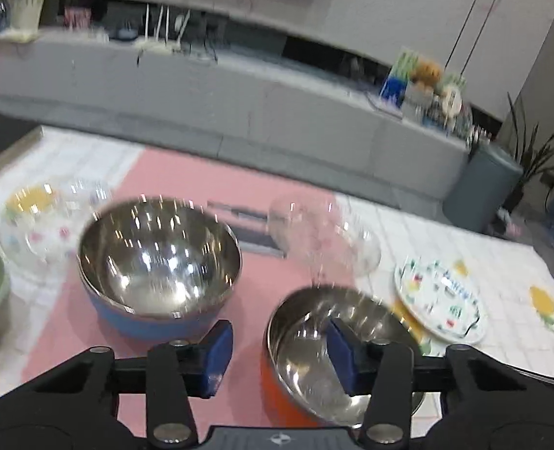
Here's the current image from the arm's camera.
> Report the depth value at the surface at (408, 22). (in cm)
That's 142 cm.
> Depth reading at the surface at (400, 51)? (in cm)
Estimated at 151 cm.
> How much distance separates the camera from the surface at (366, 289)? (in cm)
About 41 cm.
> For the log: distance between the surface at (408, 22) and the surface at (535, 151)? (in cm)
Approximately 101 cm.
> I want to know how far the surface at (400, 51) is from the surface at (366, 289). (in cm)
About 150 cm apart.
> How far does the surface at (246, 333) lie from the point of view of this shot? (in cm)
Around 31 cm.
